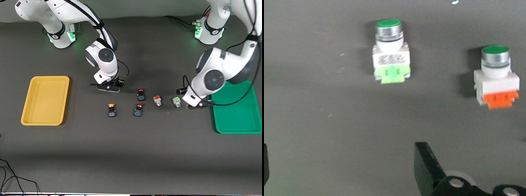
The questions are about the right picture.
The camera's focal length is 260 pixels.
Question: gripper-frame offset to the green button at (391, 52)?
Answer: right by 0.044 m / up by 0.064 m / forward by 0.105 m

